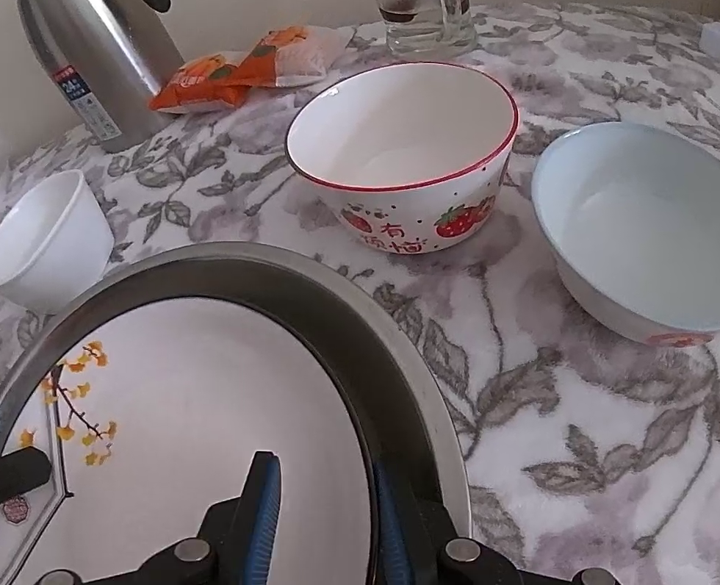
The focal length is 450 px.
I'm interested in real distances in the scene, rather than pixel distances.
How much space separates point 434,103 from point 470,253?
0.09 metres

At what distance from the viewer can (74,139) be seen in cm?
49.5

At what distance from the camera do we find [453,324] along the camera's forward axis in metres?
0.20

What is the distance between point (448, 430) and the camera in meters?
0.12

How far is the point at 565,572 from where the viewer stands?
0.13 meters

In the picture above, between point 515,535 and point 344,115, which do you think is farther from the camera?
point 344,115

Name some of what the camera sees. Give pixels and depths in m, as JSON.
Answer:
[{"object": "empty white bowl", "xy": [50, 248], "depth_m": 0.241}, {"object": "white flowered plate", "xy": [204, 417], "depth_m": 0.160}, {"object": "steel pan", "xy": [410, 372], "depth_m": 0.126}]

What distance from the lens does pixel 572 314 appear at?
0.622ft

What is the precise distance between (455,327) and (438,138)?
129 mm

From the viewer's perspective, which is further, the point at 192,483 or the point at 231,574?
the point at 192,483

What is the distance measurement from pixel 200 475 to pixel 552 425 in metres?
0.14

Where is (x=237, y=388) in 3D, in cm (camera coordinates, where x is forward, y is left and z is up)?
(15.9, 4.5, -3.5)

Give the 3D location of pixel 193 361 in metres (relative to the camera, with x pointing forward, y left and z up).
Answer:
(0.167, 0.065, -0.027)

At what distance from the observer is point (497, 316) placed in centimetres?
19.9

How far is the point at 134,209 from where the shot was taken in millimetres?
331

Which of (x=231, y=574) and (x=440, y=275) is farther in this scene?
(x=440, y=275)

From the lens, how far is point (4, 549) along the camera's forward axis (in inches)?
5.05

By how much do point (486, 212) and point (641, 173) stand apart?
8.4 cm
